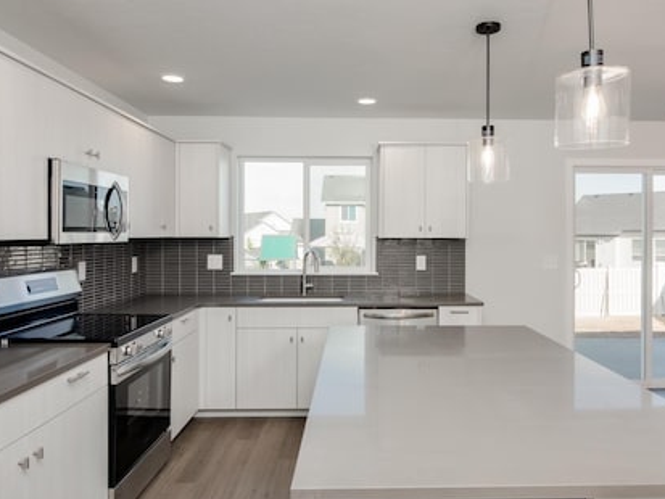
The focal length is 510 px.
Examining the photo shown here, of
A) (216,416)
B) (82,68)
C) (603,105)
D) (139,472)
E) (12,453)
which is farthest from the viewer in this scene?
(216,416)

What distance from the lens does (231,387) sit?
153 inches

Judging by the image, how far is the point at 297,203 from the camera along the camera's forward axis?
14.7 ft

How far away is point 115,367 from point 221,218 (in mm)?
1939

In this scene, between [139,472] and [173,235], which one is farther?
[173,235]

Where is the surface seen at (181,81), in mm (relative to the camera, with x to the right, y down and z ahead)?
(-981, -1107, 3415)

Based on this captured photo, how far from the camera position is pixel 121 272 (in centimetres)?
401

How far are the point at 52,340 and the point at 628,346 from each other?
448cm

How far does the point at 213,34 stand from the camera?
2.59m

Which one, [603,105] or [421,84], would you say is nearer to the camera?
[603,105]

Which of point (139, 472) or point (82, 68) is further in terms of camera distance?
point (82, 68)

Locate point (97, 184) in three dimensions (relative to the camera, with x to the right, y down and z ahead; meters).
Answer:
(-1.22, -0.35, 2.79)

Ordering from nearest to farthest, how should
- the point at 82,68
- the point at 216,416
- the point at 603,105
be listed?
1. the point at 603,105
2. the point at 82,68
3. the point at 216,416

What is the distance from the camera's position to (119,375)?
2.47 m

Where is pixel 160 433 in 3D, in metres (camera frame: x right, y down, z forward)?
(-0.99, 1.07, 3.07)

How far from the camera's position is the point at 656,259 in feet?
14.4

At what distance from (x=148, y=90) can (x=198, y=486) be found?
261 centimetres

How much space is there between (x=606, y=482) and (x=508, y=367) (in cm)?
94

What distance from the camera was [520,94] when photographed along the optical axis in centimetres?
347

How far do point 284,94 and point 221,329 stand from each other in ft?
5.83

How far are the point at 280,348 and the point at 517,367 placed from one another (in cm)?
221

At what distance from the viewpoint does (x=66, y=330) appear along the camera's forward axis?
269 cm

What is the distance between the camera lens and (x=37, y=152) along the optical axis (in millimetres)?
2341
